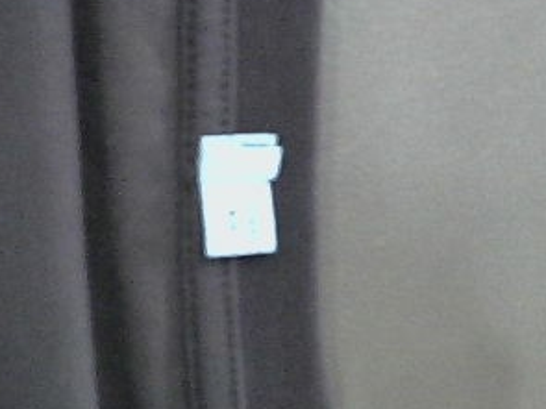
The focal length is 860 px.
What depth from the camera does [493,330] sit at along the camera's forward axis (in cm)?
15.5

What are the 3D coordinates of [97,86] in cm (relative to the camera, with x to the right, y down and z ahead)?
(-2.7, -1.8, 12.9)

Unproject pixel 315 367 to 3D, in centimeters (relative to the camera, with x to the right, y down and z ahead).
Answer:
(0.7, 2.7, 14.5)

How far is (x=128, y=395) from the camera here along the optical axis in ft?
0.45

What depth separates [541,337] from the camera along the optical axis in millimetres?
158

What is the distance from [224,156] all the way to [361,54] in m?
0.03

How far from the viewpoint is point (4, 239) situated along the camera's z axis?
13.2 centimetres

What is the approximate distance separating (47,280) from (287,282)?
1.53 inches

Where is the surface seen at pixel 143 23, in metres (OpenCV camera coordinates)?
(-0.020, -0.028, 0.129)

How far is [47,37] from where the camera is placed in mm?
128

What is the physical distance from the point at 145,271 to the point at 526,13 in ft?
0.26

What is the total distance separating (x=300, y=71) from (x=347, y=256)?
0.106 feet

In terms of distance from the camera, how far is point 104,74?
0.13 m

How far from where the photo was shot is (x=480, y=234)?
15.2cm

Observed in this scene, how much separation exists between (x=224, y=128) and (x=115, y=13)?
0.080 feet

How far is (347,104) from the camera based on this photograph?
0.14 metres

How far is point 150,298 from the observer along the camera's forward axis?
5.34 inches

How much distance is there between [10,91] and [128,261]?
32 mm
